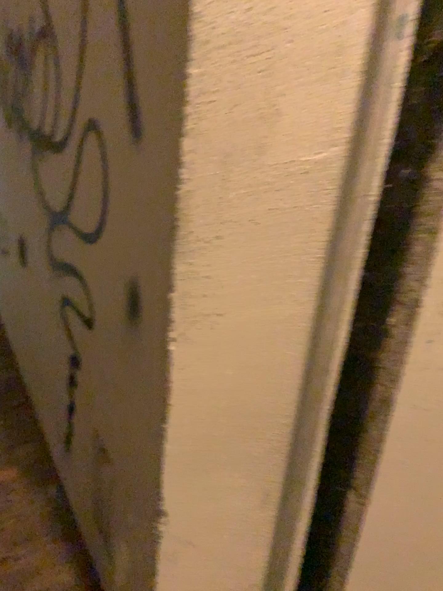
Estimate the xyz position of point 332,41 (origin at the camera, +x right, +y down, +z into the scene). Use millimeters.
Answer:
(143, -317, 632)

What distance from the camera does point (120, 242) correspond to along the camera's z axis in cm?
94

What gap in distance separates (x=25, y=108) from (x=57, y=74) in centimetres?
27

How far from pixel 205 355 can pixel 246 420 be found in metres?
0.15

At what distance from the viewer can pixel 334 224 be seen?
760 millimetres

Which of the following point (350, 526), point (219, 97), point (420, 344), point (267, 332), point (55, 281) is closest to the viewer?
point (219, 97)

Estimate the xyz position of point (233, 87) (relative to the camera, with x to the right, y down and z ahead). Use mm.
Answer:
(16, -257, 629)

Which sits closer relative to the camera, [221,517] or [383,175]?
[383,175]

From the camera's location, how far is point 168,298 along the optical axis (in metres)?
0.75

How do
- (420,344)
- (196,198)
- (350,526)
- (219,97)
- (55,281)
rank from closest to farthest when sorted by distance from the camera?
(219,97)
(196,198)
(420,344)
(350,526)
(55,281)

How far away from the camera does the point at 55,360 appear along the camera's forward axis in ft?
6.50

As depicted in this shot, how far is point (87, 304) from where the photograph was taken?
1.22m

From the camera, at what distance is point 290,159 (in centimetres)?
68

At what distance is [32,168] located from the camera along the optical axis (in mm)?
1732

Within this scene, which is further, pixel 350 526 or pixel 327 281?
pixel 350 526

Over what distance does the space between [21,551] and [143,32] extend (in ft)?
4.53

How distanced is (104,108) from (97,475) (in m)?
0.89

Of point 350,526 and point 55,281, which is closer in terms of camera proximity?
point 350,526

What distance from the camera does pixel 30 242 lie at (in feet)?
6.89

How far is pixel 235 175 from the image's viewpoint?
26.4 inches

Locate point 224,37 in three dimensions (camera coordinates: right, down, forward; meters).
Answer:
(0.00, -0.31, 0.61)

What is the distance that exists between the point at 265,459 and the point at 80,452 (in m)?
0.72

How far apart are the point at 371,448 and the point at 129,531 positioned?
539 millimetres
